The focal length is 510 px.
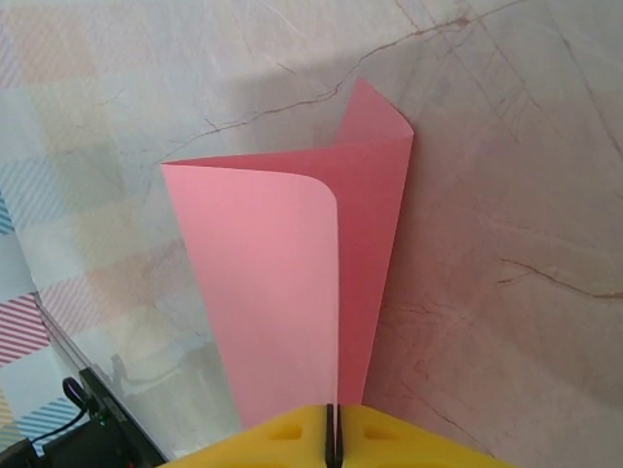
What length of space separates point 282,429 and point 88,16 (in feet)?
0.67

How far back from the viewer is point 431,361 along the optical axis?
123 mm

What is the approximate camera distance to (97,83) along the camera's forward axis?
0.771 ft

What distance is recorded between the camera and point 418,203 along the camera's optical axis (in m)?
0.11

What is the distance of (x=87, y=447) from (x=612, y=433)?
1.489ft

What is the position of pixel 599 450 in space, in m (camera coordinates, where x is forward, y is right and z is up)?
(0.094, 0.055, -0.041)

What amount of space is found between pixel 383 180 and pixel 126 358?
0.33 metres

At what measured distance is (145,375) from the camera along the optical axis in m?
0.35

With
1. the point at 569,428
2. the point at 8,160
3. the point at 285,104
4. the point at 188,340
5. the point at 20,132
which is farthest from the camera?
the point at 8,160

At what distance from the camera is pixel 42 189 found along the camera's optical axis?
413 millimetres

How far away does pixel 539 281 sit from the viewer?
9.3 cm

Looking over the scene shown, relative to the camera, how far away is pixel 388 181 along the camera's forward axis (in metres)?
0.11

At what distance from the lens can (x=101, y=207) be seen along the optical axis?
0.30 m

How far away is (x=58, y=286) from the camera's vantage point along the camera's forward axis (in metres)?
0.51

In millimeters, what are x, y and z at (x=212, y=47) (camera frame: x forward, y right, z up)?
(151, -29, 55)

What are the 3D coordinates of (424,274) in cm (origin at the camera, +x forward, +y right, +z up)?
(11.5, 2.6, -0.9)

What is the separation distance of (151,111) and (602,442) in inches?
7.10

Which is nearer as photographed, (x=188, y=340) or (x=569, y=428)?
(x=569, y=428)

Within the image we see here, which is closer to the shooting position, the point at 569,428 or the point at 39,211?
the point at 569,428

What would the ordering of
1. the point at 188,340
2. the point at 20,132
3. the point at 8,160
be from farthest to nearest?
the point at 8,160
the point at 20,132
the point at 188,340

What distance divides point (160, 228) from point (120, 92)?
0.06 m

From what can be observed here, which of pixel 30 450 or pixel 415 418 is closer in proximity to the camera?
pixel 415 418

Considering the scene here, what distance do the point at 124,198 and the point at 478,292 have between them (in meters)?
0.20
